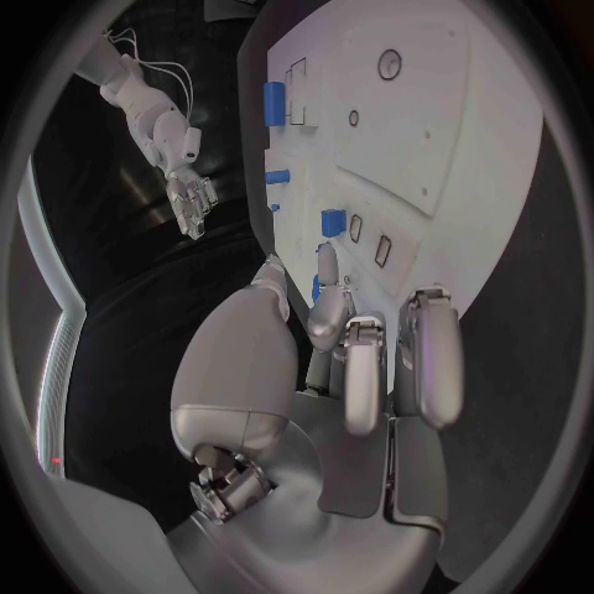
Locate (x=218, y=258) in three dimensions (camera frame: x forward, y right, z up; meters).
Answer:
(0.997, -0.520, 0.208)

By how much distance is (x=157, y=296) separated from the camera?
2.598 feet

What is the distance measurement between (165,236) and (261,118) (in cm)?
105.9

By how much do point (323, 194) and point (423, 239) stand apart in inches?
5.16

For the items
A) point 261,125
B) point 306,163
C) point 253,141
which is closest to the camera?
point 306,163

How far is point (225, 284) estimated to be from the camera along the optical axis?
0.86 metres

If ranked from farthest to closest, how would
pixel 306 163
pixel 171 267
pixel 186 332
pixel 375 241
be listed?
pixel 171 267 > pixel 186 332 > pixel 306 163 > pixel 375 241

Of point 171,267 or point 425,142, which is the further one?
point 171,267

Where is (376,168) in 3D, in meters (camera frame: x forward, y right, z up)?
(0.114, 0.064, 0.086)

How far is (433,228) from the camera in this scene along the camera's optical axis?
0.310 feet

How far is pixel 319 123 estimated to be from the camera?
15.8 cm

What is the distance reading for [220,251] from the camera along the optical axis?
1.03 m

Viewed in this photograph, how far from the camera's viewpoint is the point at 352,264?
0.19 m

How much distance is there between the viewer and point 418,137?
7.6cm

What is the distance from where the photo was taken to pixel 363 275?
17.5 cm

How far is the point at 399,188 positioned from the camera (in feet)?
0.34

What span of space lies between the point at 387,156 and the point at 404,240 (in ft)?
0.18

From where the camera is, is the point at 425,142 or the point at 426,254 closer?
the point at 425,142

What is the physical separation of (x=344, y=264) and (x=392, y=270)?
0.236 feet

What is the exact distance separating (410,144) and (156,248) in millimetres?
1368

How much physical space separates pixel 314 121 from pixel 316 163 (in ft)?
0.14

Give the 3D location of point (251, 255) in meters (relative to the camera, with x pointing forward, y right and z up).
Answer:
(1.003, -0.293, 0.213)

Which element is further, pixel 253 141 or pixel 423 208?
pixel 253 141
